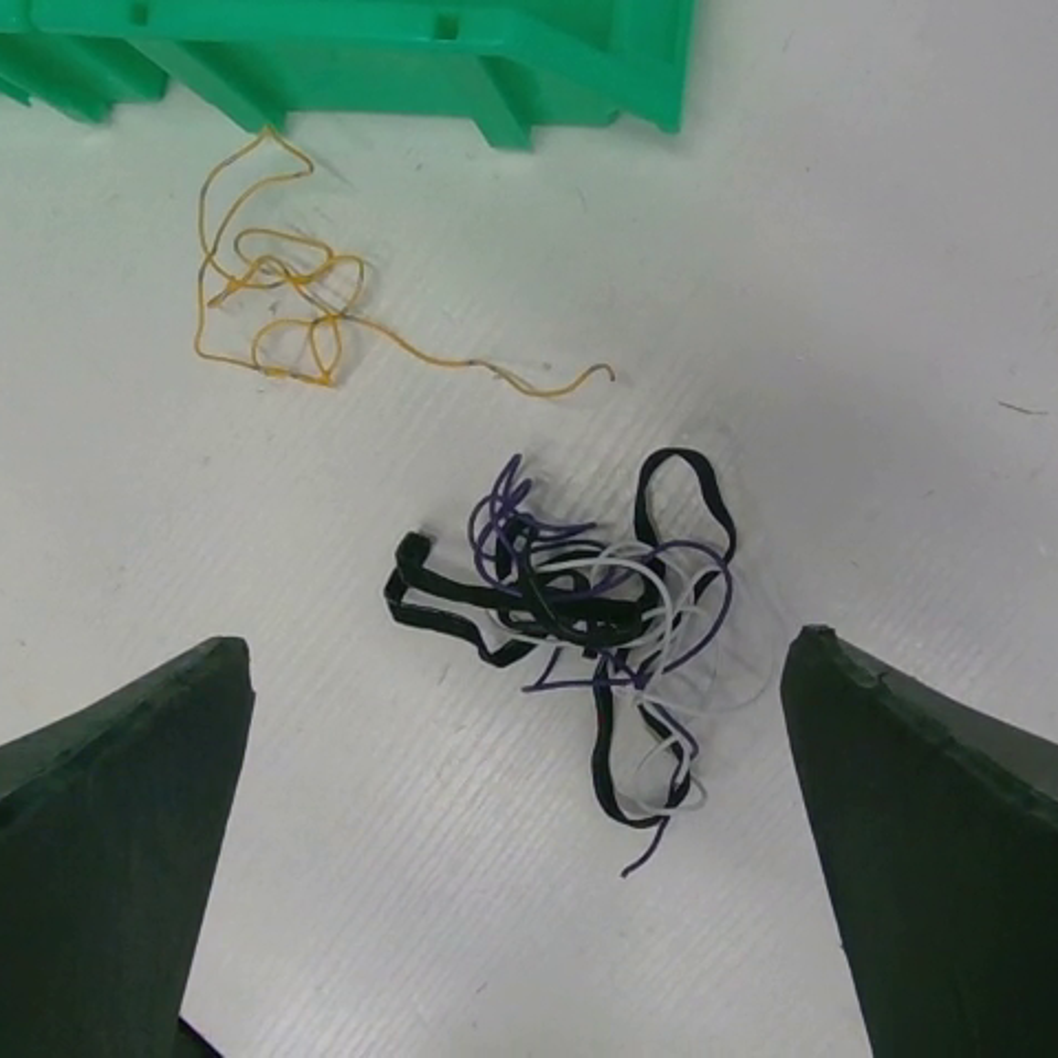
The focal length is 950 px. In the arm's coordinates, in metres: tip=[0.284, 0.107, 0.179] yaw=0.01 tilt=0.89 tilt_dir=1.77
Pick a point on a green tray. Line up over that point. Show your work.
Green tray: pixel (512, 65)
Going straight down, the gripper lands at: (631, 587)
Offset right in the picture ≈ -0.026 m
Offset up in the picture ≈ 0.145 m
Picture right, in the arm's axes = (cos(yaw), sin(yaw)) = (cos(0.01), sin(0.01)) = (1.000, 0.010)
Picture up, in the arm's axes = (-sin(yaw), cos(yaw)) = (-0.010, 1.000)
Move = offset right * picture right + offset up * picture up = -0.026 * (1.000, 0.010) + 0.145 * (-0.010, 1.000) = (-0.027, 0.145) m
Goal = tip + move = (0.284, 0.107) + (-0.027, 0.145) = (0.257, 0.252) m
Length of the move = sqrt((-0.027)^2 + 0.145^2) = 0.147 m
Lined up to begin with (within 0.02 m)? 0.147 >= 0.02, so no
